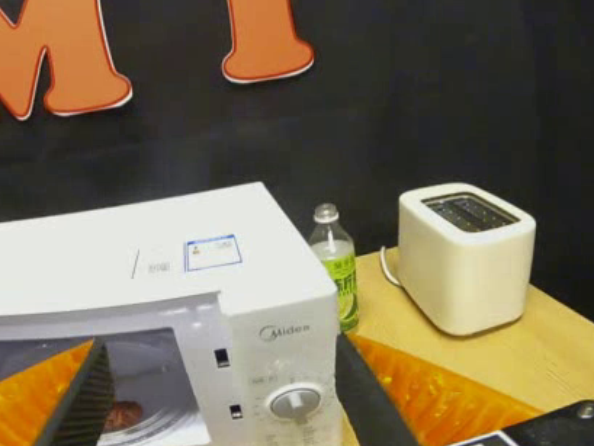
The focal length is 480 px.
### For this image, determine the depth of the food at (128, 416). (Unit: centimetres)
40.9

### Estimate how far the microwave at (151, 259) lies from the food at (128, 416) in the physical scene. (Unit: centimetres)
19.5

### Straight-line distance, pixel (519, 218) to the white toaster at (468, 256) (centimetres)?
9.6

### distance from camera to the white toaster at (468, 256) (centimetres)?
51.5

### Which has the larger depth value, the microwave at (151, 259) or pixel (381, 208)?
pixel (381, 208)

